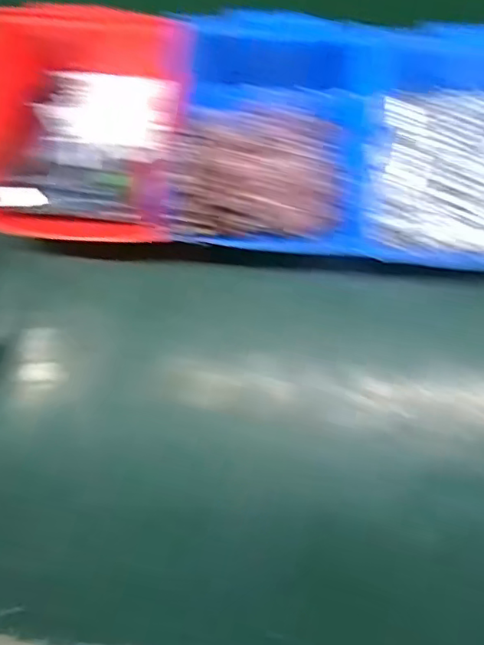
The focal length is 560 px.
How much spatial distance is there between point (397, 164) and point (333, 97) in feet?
0.198

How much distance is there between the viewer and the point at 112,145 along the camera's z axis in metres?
0.356

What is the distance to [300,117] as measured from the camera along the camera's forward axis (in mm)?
360

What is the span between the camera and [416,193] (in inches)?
14.22

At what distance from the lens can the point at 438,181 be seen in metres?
0.360

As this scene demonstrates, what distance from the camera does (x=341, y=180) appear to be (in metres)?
0.364

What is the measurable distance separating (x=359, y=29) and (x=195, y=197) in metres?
0.144

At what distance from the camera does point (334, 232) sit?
1.161 ft

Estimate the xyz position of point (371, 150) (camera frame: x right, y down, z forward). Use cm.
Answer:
(8.6, -11.5, 36.7)

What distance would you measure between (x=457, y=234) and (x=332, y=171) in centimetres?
9.0

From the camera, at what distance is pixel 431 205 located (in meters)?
0.358

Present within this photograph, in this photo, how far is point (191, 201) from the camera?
327 mm

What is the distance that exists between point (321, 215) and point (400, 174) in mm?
63

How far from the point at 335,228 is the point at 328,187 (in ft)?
0.096

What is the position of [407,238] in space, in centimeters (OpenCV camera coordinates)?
(10.6, -5.4, 35.2)

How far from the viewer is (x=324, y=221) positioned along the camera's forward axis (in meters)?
0.355

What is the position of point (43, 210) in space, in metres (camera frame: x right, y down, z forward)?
(-0.123, -0.071, 0.358)

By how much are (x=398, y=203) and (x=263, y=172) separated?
3.59 inches
